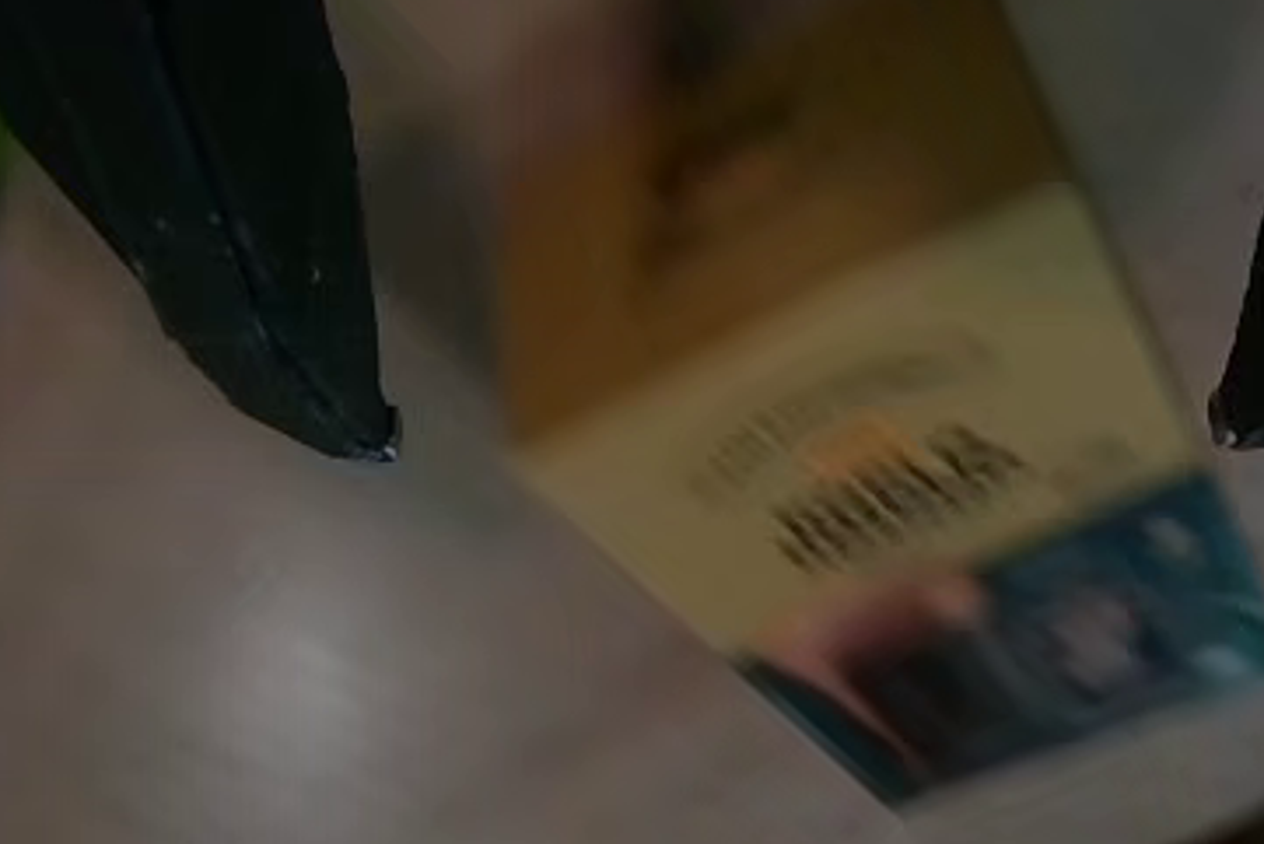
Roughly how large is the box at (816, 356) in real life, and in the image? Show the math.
True span: about 15.5 cm
Opposite edges: (659, 11), (1002, 763)
Apparent span = sqrt((1002 - 659)^2 + (763 - 11)^2) = 827 px
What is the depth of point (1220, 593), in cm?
24.2
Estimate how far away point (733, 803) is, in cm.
42.2
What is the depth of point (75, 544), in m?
0.300
